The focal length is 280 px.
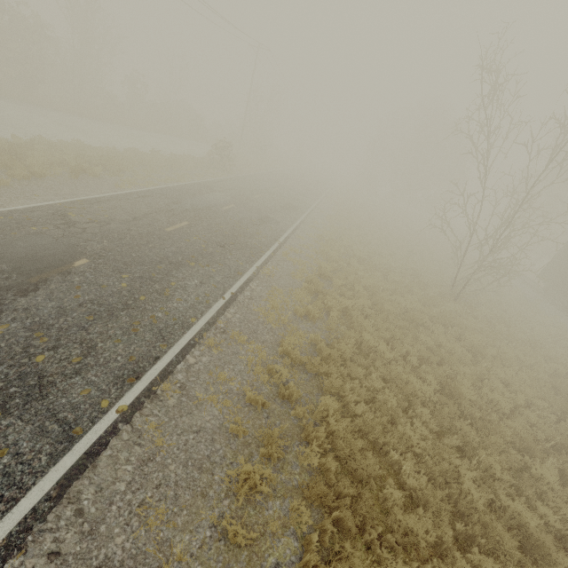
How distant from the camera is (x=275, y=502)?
179 inches

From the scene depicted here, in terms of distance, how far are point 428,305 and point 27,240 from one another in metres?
15.6

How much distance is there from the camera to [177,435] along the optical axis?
492 centimetres

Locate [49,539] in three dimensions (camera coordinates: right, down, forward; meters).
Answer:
(-2.81, 3.05, 3.40)

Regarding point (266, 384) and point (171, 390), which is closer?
point (171, 390)

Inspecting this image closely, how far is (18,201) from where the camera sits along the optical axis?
379 inches

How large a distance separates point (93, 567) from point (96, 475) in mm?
1035

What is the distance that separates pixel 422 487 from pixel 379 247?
667 inches

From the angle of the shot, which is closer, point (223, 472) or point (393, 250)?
point (223, 472)

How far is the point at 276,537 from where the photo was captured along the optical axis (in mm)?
4184

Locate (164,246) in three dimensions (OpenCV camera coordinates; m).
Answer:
(-4.12, -1.30, 9.80)

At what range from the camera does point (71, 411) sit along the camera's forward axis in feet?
14.8

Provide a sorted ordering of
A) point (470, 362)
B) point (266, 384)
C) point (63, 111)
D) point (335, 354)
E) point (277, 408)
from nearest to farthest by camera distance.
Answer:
point (277, 408)
point (266, 384)
point (335, 354)
point (470, 362)
point (63, 111)

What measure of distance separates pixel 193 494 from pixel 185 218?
10600mm

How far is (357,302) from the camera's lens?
11000 mm

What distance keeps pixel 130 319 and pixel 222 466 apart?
12.4 ft

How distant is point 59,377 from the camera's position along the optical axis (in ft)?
15.9

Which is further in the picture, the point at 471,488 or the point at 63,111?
the point at 63,111

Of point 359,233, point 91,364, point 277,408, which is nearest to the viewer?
point 91,364

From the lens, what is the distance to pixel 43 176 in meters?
11.9

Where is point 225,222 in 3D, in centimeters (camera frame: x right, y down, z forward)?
(-283, -300, 1383)

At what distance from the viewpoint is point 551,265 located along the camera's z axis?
22453mm

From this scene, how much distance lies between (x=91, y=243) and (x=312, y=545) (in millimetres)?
9030
